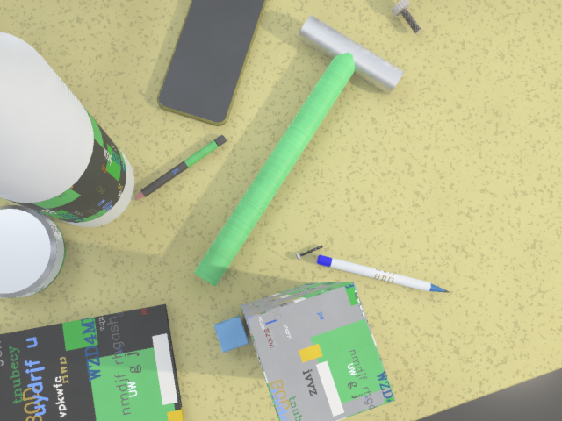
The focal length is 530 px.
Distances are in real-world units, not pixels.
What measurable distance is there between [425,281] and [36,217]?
0.373m

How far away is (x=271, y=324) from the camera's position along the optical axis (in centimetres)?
31.4

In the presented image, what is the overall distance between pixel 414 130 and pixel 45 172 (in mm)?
373

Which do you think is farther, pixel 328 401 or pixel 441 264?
pixel 441 264

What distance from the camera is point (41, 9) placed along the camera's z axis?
532mm

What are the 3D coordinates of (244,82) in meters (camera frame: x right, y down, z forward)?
(-0.038, -0.133, 0.541)

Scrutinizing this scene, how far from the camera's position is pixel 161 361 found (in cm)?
48.4

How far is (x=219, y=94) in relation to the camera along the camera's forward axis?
528 millimetres

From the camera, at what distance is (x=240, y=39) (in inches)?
21.19

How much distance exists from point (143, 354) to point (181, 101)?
250mm

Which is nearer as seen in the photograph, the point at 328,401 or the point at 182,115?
the point at 328,401

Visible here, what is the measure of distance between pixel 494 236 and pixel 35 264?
44.3 centimetres

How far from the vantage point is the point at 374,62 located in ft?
1.732

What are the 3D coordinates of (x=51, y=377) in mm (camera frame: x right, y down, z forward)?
(-212, 154, 473)

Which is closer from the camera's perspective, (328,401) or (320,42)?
(328,401)

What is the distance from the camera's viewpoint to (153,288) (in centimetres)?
50.3

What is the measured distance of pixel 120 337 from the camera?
483 mm
